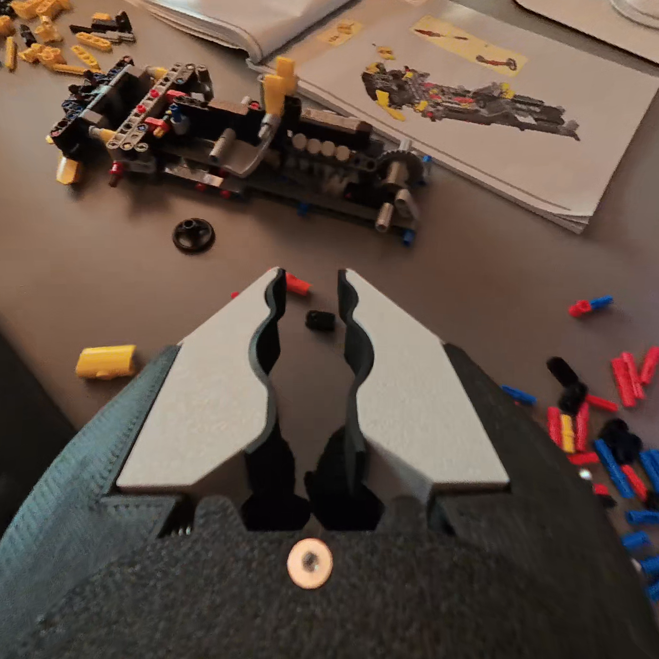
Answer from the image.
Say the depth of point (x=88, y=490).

6.2 centimetres

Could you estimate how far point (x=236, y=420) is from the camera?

7.5 centimetres

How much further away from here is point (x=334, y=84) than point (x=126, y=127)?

6.0 centimetres

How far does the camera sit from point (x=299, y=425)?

17.1 centimetres

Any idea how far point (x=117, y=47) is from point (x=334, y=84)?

18.2 centimetres

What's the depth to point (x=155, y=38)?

28.7 centimetres

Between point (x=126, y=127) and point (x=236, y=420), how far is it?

21.7 centimetres

